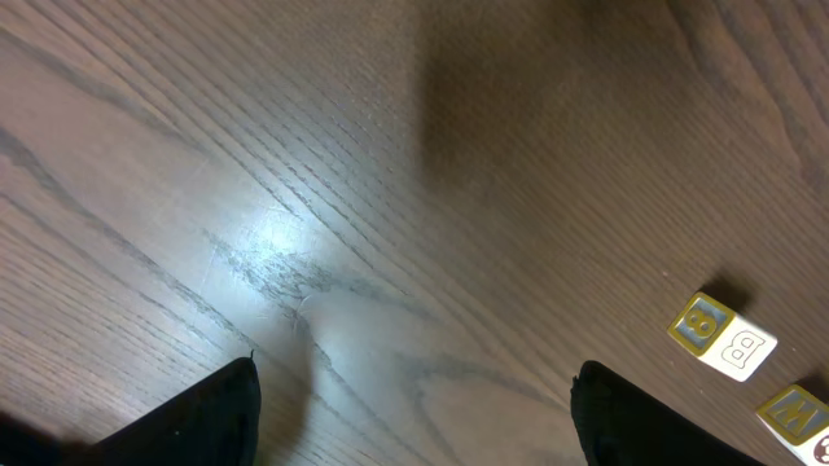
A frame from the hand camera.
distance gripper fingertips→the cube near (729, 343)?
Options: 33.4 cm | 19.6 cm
19.6 cm

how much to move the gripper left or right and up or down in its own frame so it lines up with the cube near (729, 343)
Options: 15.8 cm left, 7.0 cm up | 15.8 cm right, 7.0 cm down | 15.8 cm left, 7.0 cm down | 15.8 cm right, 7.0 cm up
15.8 cm right, 7.0 cm down

